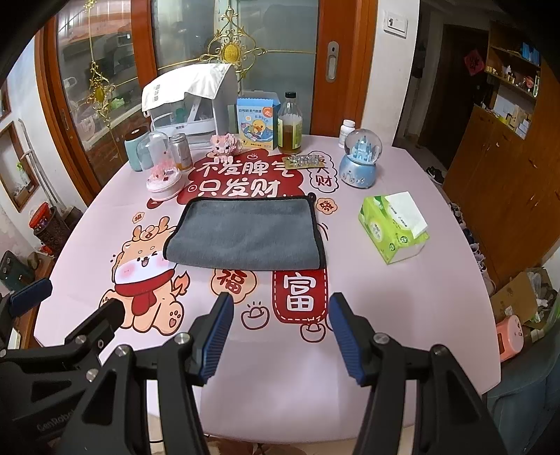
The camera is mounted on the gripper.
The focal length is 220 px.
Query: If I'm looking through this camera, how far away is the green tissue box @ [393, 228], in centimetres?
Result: Looks like 36.3 centimetres.
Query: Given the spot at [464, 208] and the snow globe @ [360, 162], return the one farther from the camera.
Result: It would be the spot at [464, 208].
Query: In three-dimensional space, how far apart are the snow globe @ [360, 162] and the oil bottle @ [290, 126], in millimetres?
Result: roughly 231 millimetres
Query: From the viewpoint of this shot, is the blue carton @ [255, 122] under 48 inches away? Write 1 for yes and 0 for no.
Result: 1
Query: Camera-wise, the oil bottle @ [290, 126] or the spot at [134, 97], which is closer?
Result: I'd say the oil bottle @ [290, 126].
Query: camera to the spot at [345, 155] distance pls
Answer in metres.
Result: I'd estimate 0.517 metres.
